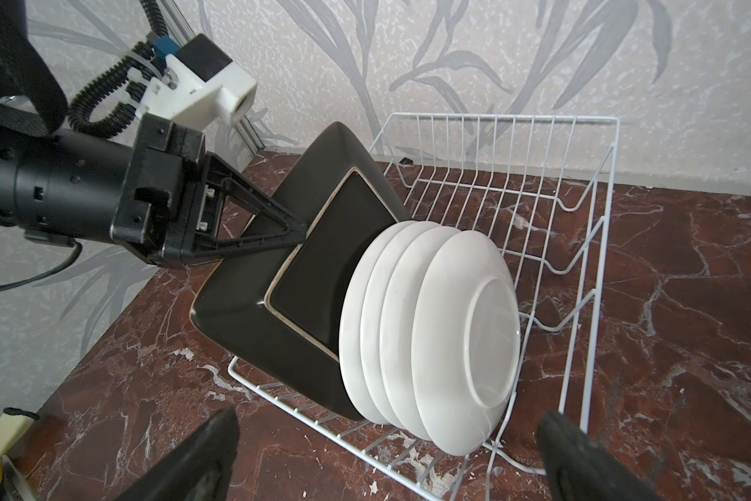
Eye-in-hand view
Suppose the arm on whichever side of the frame is closer handles the black-backed square plate at <262, 314>. Is that the right-side arm?
Answer:
no
Where, left or right, would the black-backed square plate at <262, 314> be in a top-bottom flipped copy of the picture?
Answer:
left
